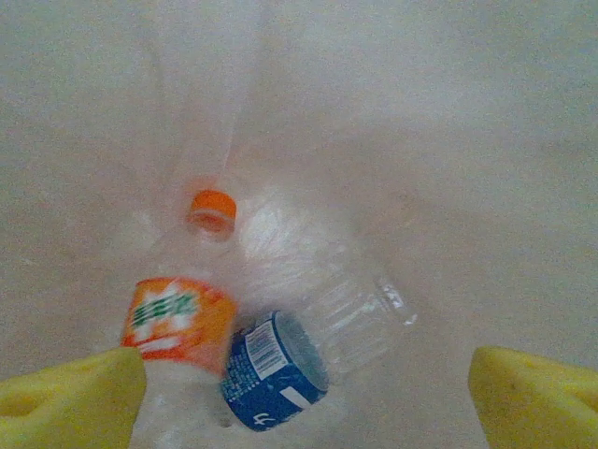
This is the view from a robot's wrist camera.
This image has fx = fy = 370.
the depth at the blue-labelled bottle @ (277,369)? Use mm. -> 204 mm
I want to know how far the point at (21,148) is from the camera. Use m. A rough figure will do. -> 0.25 m
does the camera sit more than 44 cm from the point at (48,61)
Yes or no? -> No
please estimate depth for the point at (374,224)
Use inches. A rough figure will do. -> 11 in
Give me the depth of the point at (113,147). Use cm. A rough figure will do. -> 26 cm
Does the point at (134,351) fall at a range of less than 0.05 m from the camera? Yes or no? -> No
